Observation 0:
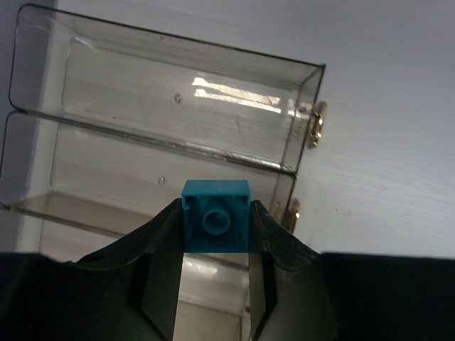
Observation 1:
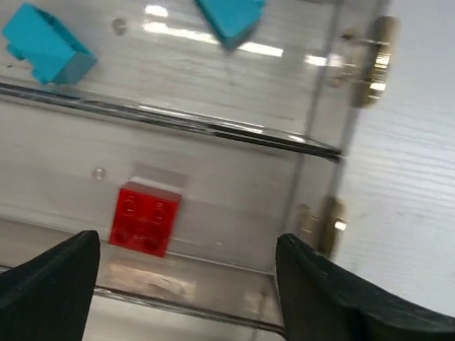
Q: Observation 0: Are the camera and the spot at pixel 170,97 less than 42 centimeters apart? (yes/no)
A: Yes
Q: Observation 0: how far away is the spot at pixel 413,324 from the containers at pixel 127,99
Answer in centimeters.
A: About 27.4 centimeters apart.
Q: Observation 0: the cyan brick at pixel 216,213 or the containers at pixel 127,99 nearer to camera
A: The cyan brick is closer to the camera.
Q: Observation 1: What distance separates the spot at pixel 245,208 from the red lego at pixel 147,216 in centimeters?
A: Roughly 5.6 centimeters.
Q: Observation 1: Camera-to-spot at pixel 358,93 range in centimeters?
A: About 17.4 centimeters from the camera.
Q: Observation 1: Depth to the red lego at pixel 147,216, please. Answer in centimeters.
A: I'd say 20.5 centimeters.
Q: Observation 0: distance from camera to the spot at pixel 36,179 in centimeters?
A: I'd estimate 28.0 centimeters.
